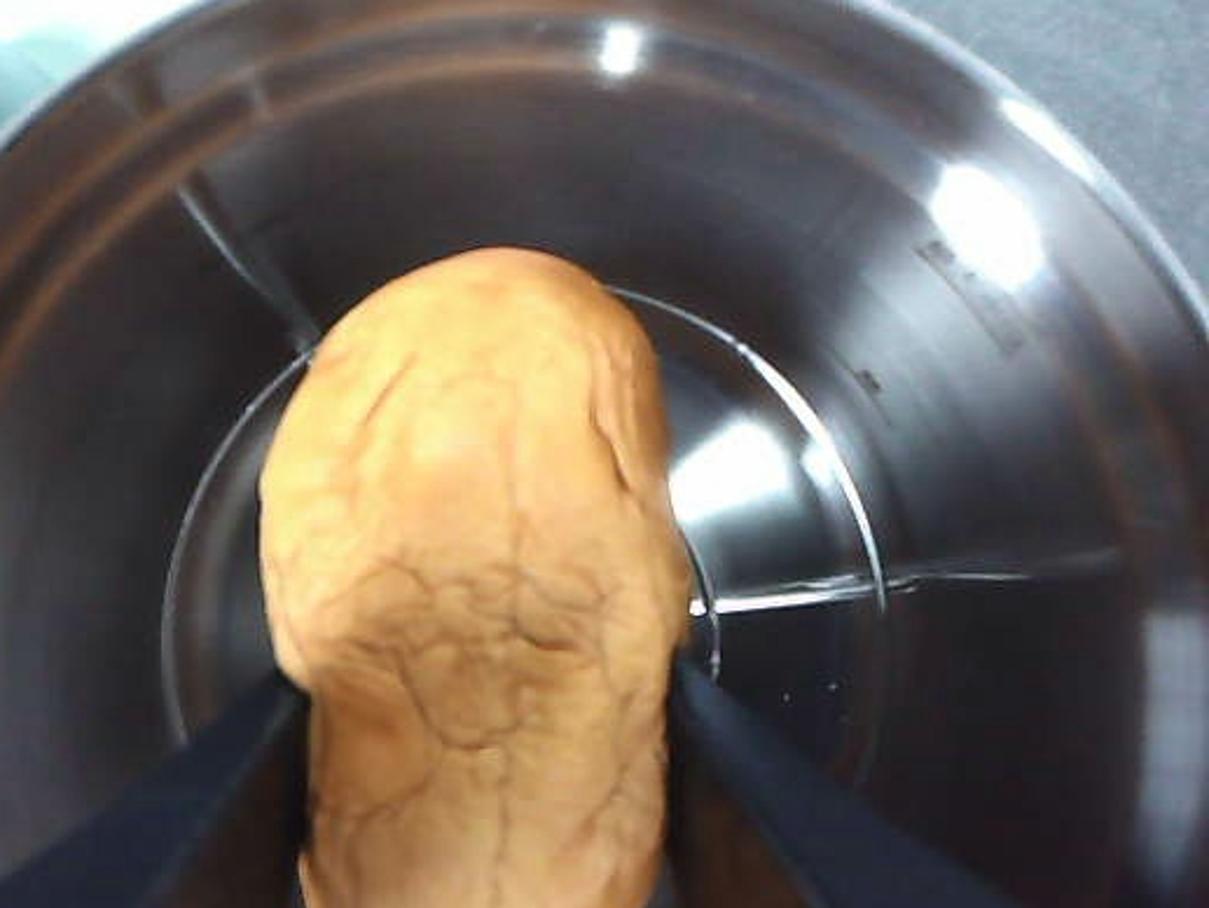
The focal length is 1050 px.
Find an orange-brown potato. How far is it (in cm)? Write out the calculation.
Position in the image: (475, 588)
Edges: (276, 659), (689, 605)
Size in pixels = √((689 - 276)² + (659 - 605)²) = 417 px
Actual size ≈ 4.4 cm
Depth = focal length × actual size / size in pixels = 1050 × 4.4 / 417 = 11.1 cm
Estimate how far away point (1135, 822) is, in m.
0.114
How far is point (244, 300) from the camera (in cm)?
15.3
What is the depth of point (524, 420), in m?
0.111
